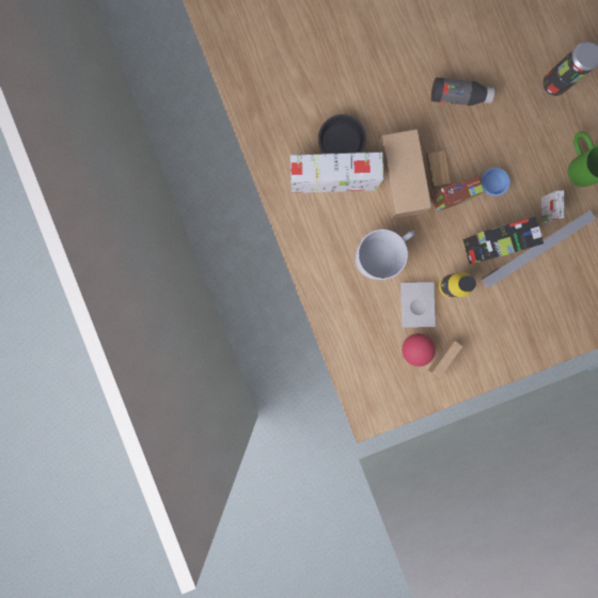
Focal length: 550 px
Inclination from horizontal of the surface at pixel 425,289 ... 0 degrees
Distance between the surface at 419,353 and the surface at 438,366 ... 5.6 cm
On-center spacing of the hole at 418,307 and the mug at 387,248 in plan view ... 13.1 cm
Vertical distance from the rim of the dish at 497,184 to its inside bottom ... 1.6 cm
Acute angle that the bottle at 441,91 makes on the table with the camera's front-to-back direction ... 85 degrees
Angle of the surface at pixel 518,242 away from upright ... 90 degrees
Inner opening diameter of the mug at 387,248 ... 9.1 cm
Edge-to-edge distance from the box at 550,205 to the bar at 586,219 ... 2.2 cm
